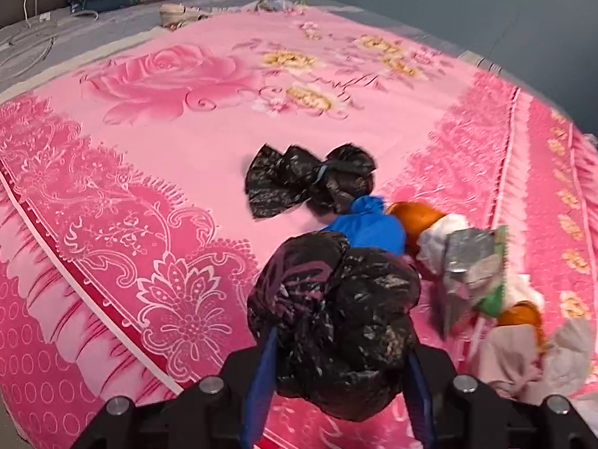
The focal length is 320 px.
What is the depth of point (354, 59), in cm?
62.3
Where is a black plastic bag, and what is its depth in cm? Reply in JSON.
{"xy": [279, 181], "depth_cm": 30.0}
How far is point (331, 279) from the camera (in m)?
0.112
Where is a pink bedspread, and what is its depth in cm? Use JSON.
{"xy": [101, 238], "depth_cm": 21.0}
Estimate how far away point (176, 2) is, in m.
0.881
